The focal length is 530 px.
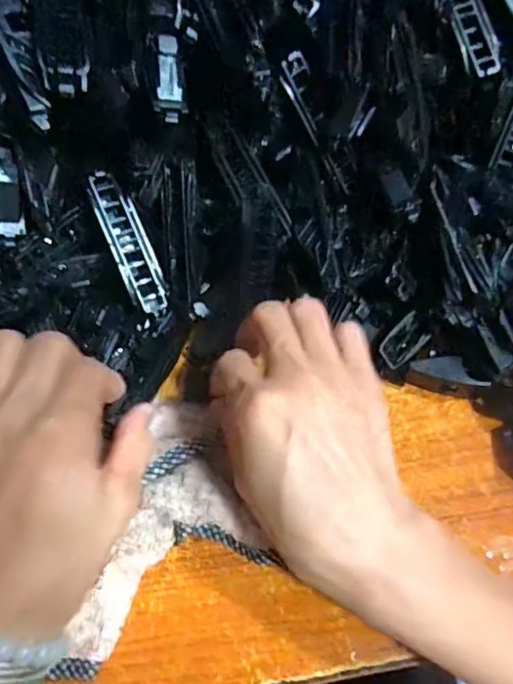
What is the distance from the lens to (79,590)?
19.1 centimetres

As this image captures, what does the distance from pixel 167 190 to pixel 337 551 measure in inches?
7.65

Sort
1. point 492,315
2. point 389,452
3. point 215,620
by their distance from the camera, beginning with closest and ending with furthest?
point 389,452 → point 215,620 → point 492,315

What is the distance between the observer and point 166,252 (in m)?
0.287

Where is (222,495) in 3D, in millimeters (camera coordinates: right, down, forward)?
(-16, 72, 246)

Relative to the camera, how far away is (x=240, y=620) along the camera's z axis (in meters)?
0.244

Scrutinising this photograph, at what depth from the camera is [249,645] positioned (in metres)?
0.238

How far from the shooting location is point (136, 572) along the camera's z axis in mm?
247

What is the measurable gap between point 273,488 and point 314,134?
18.2cm

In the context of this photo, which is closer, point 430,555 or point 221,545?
point 430,555

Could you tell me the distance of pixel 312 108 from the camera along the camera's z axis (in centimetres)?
27.5

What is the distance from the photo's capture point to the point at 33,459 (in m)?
0.183

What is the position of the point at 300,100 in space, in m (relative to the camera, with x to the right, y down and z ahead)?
(0.023, -0.124, 0.270)

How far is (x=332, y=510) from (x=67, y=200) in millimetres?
198

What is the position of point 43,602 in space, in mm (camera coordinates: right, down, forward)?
(-74, 90, 182)

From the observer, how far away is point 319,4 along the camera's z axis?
26.6 cm

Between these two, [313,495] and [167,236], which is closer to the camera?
[313,495]

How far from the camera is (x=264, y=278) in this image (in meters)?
0.275

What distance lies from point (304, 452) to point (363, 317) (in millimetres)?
110

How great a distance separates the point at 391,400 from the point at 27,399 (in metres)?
0.182

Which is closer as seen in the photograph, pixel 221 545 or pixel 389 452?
pixel 389 452

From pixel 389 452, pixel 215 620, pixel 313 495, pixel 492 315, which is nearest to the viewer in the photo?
pixel 313 495

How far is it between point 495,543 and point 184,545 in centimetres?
15.0
